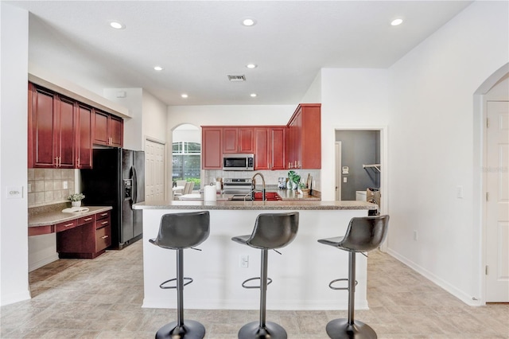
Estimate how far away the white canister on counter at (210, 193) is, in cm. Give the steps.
Edges: (209, 184), (209, 201)
Actual size ~ 17.1 cm
Apparent size = 201 - 184 = 17 px
Focal length ~ 270 px
Distance from the camera = focal length * actual size / apparent size = 270 * 17.1 / 17 = 271.6 cm
